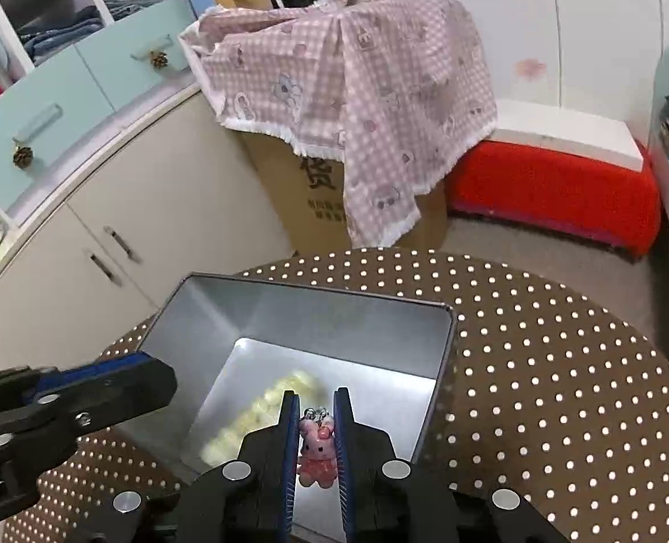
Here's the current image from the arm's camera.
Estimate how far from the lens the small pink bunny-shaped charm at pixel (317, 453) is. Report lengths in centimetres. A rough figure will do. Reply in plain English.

10 centimeters.

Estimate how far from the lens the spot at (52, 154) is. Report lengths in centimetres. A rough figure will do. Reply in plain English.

60 centimeters.

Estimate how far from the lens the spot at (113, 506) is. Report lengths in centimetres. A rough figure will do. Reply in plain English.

5 centimeters.

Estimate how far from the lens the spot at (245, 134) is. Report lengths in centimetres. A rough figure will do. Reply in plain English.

94 centimeters.

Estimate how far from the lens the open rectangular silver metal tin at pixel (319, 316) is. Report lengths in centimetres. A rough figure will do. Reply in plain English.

16 centimeters.

